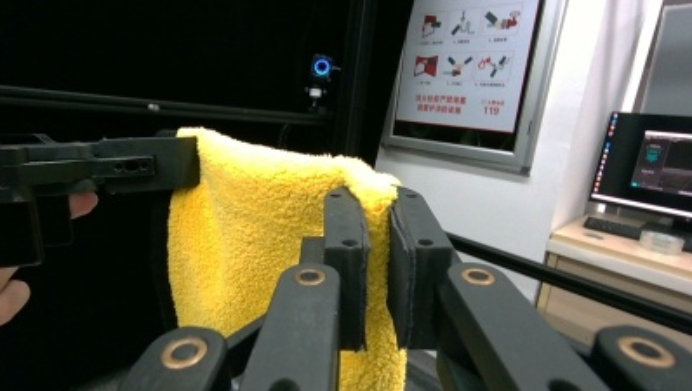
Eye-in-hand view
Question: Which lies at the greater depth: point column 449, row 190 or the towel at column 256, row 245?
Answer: point column 449, row 190

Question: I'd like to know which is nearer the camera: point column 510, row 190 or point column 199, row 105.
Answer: point column 199, row 105

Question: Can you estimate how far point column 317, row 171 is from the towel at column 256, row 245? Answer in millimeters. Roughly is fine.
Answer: 40

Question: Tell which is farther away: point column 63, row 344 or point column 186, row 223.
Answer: point column 63, row 344

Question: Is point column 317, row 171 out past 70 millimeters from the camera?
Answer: yes

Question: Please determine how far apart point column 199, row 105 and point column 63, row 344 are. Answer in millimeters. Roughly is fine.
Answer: 880

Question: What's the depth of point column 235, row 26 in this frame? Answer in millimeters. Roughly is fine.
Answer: 1173

